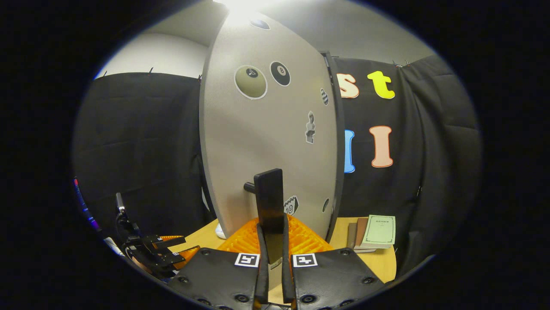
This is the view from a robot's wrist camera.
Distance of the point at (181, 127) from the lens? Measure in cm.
65.2 cm or so.
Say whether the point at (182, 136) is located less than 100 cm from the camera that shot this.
Yes
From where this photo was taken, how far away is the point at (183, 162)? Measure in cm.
Close to 66.7 cm.
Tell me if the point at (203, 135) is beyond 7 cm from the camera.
Yes
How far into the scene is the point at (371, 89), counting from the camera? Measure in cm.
Depth: 57.2 cm.
